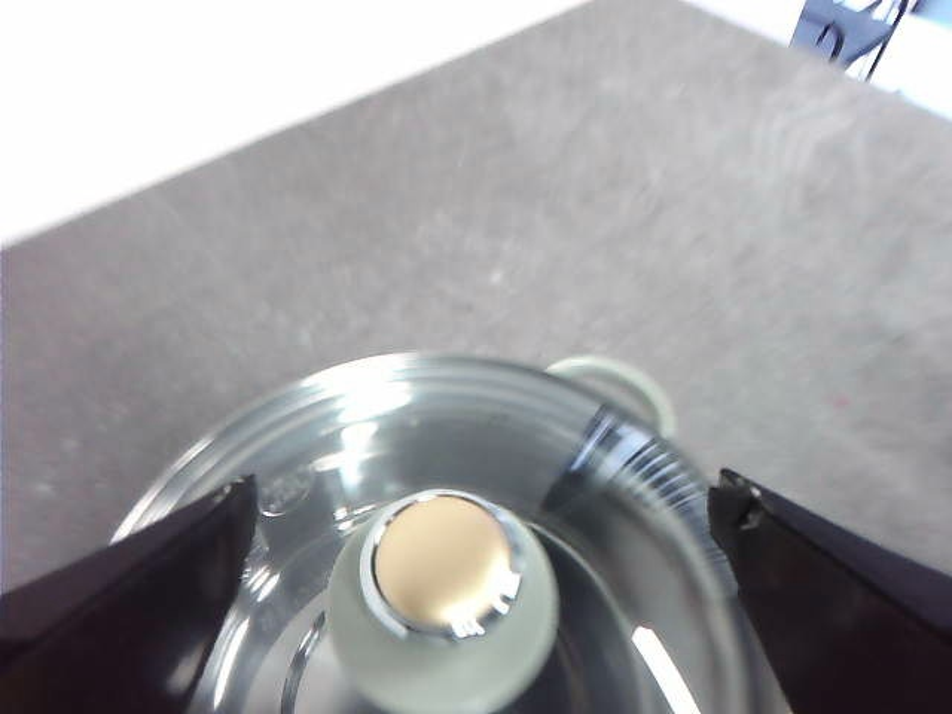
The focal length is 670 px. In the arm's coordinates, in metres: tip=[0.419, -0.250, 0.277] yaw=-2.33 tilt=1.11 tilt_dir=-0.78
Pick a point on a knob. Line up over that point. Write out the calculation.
Knob: at (442, 597)
Going straight down, the gripper lands at: (479, 660)
Error right in the image ~ -0.010 m
Error up in the image ~ 0.008 m
Image right, in the arm's axes = (cos(yaw), sin(yaw)) = (cos(-2.33), sin(-2.33)) = (-0.688, -0.725)
Image up, in the arm's axes = (-sin(yaw), cos(yaw)) = (0.725, -0.688)
Move = error right * image right + error up * image up = -0.010 * (-0.688, -0.725) + 0.008 * (0.725, -0.688) = (0.013, 0.002) m
Goal = tip + move = (0.419, -0.250) + (0.013, 0.002) = (0.432, -0.248) m
Length of the move = sqrt(0.013**2 + 0.002**2) = 0.013 m
Lined up to begin with (within 0.02 m)? 0.013 < 0.02, so yes
